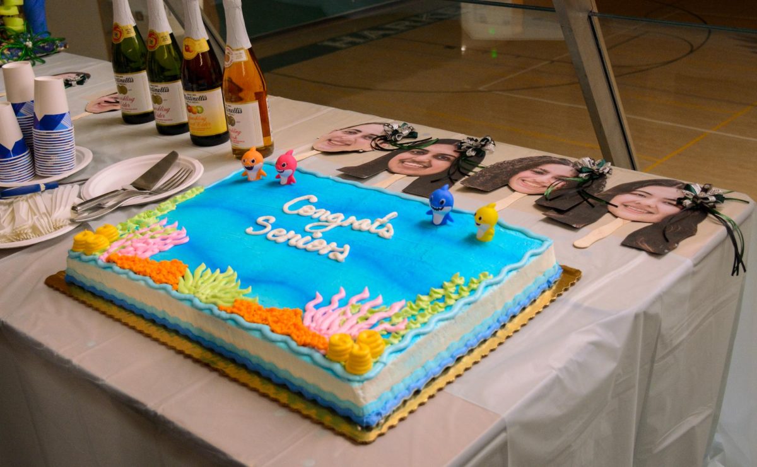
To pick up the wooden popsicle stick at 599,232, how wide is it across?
0.02 m.

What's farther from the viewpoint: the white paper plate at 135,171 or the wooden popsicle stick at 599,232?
The white paper plate.

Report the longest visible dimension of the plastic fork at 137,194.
0.23 m.

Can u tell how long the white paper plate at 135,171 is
0.24 m.

